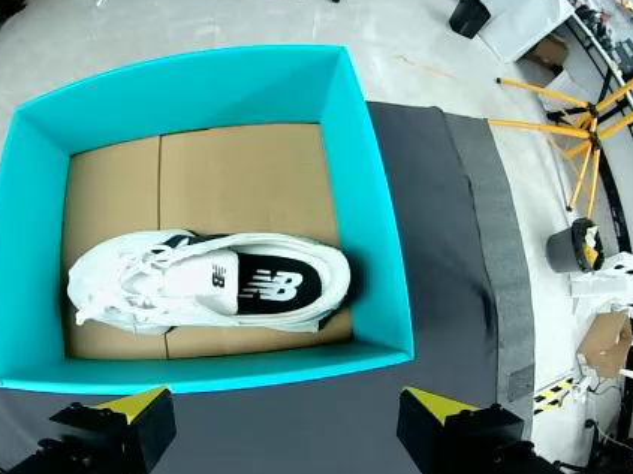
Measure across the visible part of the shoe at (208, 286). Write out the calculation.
Physical size ≈ 7.3 cm
Edges: (208, 237), (208, 325)
Size in the image = 325 - 237 = 88 px
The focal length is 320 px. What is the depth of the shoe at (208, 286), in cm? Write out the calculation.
Distance = focal length · physical size / size in the image = 320 · 7.3 / 88 = 26.5 cm
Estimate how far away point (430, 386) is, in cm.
35.6
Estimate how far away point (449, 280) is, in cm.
37.5
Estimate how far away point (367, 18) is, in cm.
136.3
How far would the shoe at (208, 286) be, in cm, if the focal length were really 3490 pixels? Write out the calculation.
Distance = focal length · physical size / size in the image = 3490 · 7.3 / 88 = 289.5 cm
